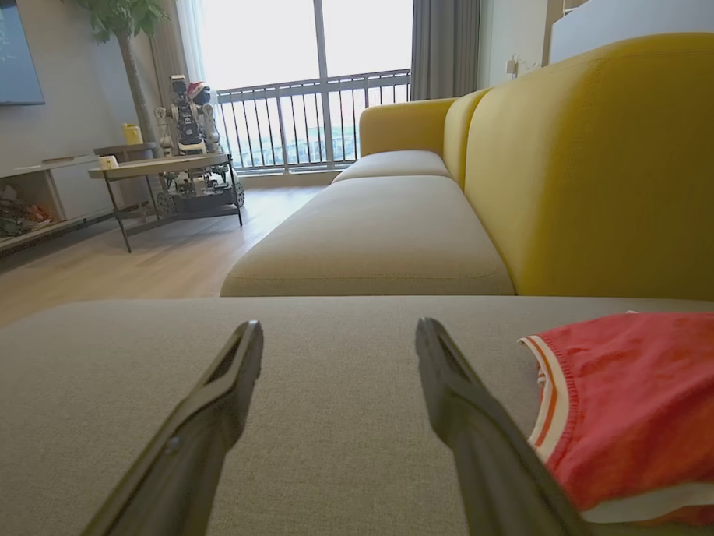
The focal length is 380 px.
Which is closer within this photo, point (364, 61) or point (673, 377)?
point (673, 377)

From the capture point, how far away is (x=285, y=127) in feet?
11.922

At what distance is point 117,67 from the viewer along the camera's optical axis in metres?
2.998

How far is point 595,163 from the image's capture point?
54.8 centimetres

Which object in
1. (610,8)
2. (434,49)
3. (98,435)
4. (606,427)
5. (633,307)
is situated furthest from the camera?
(434,49)

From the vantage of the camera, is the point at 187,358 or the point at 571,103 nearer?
the point at 187,358

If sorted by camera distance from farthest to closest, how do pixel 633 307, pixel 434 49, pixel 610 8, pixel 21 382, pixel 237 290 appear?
pixel 434 49, pixel 610 8, pixel 237 290, pixel 633 307, pixel 21 382

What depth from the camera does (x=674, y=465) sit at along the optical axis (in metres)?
0.210

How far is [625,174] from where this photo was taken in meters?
0.538

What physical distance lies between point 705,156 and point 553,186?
0.574ft

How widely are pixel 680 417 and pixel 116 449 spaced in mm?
374

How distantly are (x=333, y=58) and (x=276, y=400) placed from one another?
365.5 cm

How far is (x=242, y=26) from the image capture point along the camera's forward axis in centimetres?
340.1

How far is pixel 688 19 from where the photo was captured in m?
0.693

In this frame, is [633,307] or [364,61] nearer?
[633,307]

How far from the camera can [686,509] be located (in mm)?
211

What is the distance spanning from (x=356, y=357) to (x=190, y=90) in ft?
9.893

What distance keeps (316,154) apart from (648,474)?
146.34 inches

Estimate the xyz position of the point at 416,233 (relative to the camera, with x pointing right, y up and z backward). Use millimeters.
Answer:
(130, 74, -847)

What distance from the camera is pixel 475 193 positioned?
121.7 cm

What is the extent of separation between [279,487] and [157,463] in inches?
8.31

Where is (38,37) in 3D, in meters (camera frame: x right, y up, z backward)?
(-2.114, 1.535, -2.356)

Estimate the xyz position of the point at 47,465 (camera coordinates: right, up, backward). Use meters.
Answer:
(-0.233, -0.149, -0.271)
